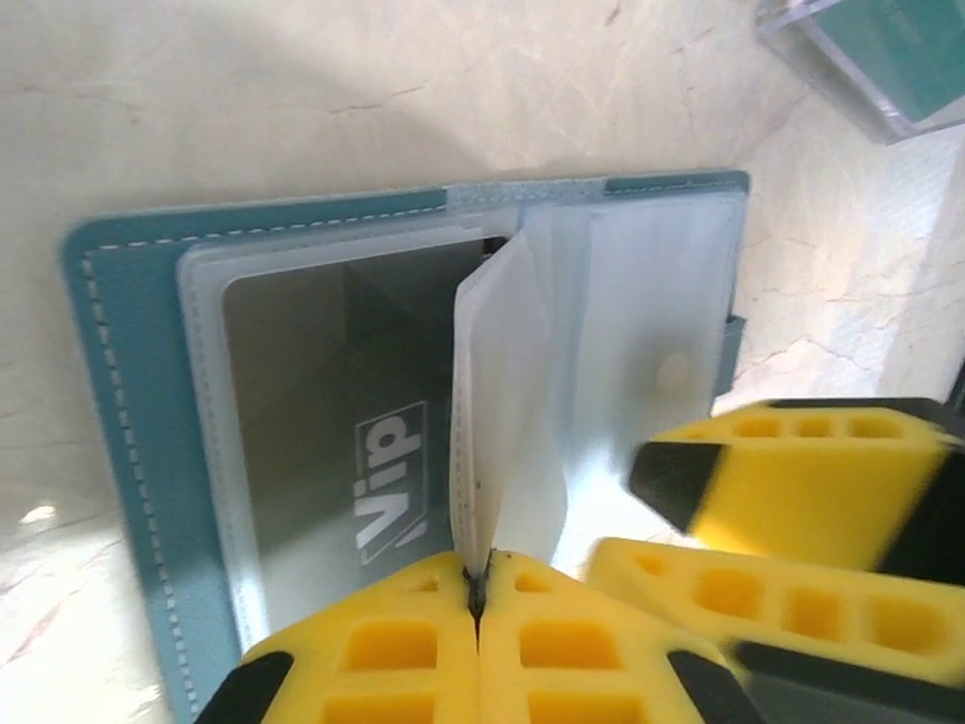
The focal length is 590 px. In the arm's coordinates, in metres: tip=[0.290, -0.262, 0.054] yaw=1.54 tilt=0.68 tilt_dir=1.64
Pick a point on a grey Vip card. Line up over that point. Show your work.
Grey Vip card: at (340, 438)
Going straight down, the gripper lands at: (380, 501)
Error right in the picture ≈ -0.006 m
Error up in the picture ≈ 0.016 m
Picture right, in the arm's axes = (cos(yaw), sin(yaw)) = (cos(1.54), sin(1.54)) = (0.031, 1.000)
Picture up, in the arm's axes = (-sin(yaw), cos(yaw)) = (-1.000, 0.031)
Move = error right × picture right + error up × picture up = -0.006 × (0.031, 1.000) + 0.016 × (-1.000, 0.031) = (-0.016, -0.006) m
Target = tip + move = (0.290, -0.262) + (-0.016, -0.006) = (0.274, -0.268) m
Distance to move = √((-0.016)² + (-0.006)²) = 0.017 m
Lined up before moving (within 0.02 m)? 0.017 < 0.02, so yes
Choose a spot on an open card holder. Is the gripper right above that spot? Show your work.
Open card holder: at (128, 454)
Going straight down, the gripper lands at: (380, 501)
Error right in the picture ≈ -0.038 m
Error up in the picture ≈ 0.022 m
Picture right, in the arm's axes = (cos(yaw), sin(yaw)) = (cos(1.54), sin(1.54)) = (0.031, 1.000)
Picture up, in the arm's axes = (-sin(yaw), cos(yaw)) = (-1.000, 0.031)
Move = error right × picture right + error up × picture up = -0.038 × (0.031, 1.000) + 0.022 × (-1.000, 0.031) = (-0.023, -0.037) m
Target = tip + move = (0.290, -0.262) + (-0.023, -0.037) = (0.267, -0.299) m
Distance to move = √((-0.023)² + (-0.037)²) = 0.044 m
Lined up (within 0.02 m)? 0.044 ≥ 0.02, so no
